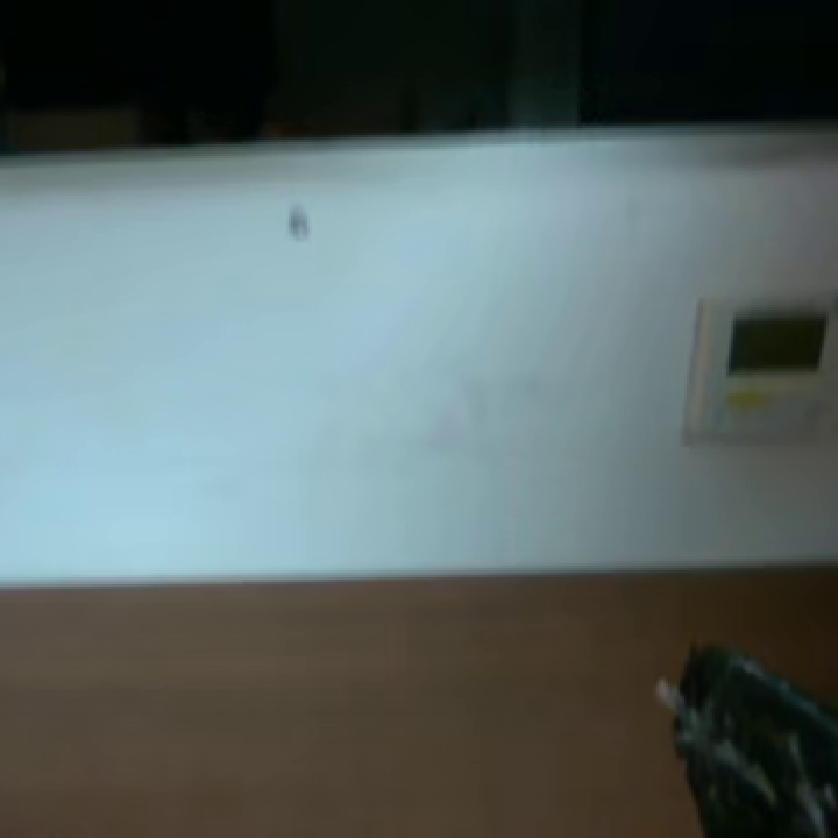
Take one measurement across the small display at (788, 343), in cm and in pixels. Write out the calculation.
Physical span ≈ 7.9 cm
Endpoints: (732, 343), (822, 343)
Span in pixels = 822 - 732 = 90 px
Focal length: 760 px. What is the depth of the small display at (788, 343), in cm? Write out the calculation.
Depth = focal length * physical span / span in pixels = 760 * 7.9 / 90 = 66.7 cm
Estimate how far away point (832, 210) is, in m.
0.61
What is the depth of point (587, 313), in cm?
64.6
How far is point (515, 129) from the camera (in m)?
0.65
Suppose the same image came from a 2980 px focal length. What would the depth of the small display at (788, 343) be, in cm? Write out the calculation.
Depth = focal length * physical span / span in pixels = 2980 * 7.9 / 90 = 261.6 cm
